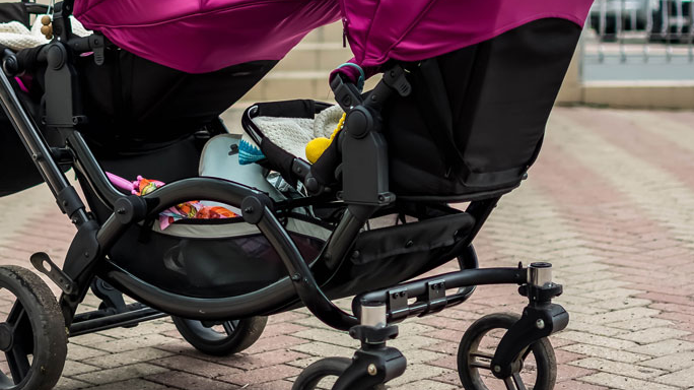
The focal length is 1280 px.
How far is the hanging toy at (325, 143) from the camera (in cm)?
381.1
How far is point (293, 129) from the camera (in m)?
3.992
